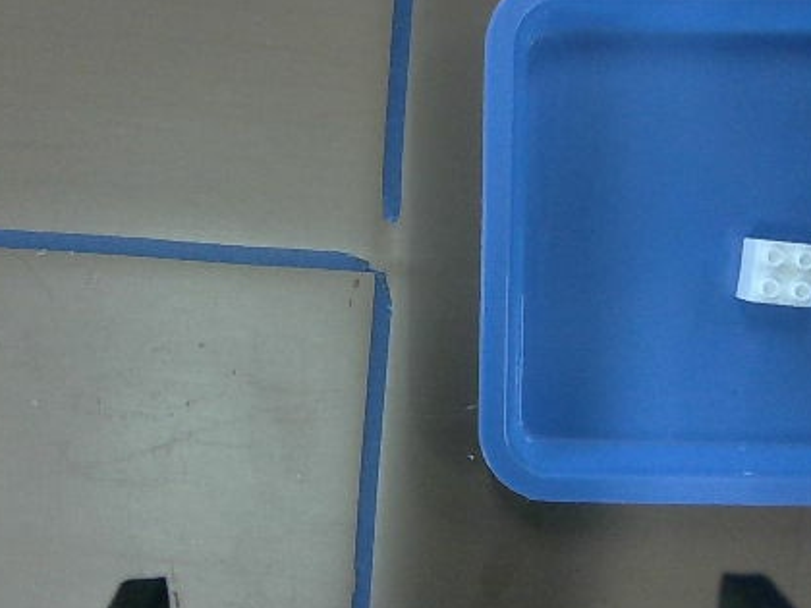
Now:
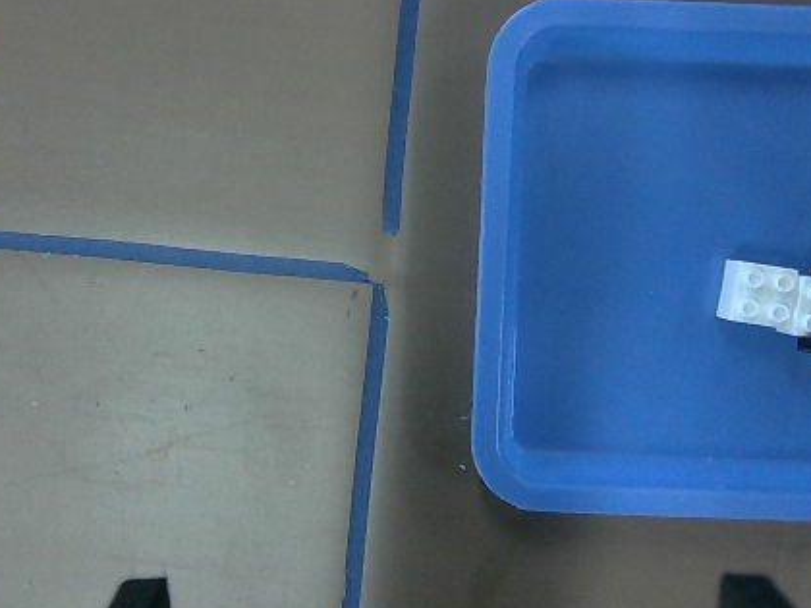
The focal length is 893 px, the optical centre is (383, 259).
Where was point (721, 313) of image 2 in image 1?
[739, 294]
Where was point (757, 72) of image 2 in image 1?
[770, 40]
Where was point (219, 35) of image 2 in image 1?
[209, 21]
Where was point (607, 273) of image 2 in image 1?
[617, 254]
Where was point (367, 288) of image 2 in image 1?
[369, 277]
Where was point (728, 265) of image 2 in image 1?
[746, 244]
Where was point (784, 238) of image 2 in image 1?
[802, 213]
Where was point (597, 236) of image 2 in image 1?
[606, 217]
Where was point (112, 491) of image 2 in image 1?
[117, 489]
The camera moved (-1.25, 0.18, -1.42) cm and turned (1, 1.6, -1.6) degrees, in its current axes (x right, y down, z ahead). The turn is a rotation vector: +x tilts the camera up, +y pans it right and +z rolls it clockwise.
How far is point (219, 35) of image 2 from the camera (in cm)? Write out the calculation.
Match in image 1: (209, 21)
Lens distortion: small
Without the rotation = (209, 21) rotated by (-1, -1.6, 1.6) degrees = (190, 31)
Shift in x = 190 - 219 = -29 px
Pixels from centre = 190 - 383 = -193 px
Depth = (focal length * move right - pixels from centre * move ahead) / shift = (893 * (-1.25) - (-193) * (-1.42)) / (-29) = (-1116.25 - 274.06) / (-29) = -1390.31 / (-29) = 47.9 cm
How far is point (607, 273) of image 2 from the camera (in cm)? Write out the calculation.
Match in image 1: (617, 254)
Lens distortion: small
Without the rotation = (617, 254) rotated by (-1, -1.6, 1.6) degrees = (590, 276)
Shift in x = 590 - 607 = -17 px
Pixels from centre = 590 - 383 = 207 px
Depth = (focal length * move right - pixels from centre * move ahead) / shift = (893 * (-1.25) - 207 * (-1.42)) / (-17) = (-1116.25 - (-293.94)) / (-17) = -822.31 / (-17) = 48.4 cm
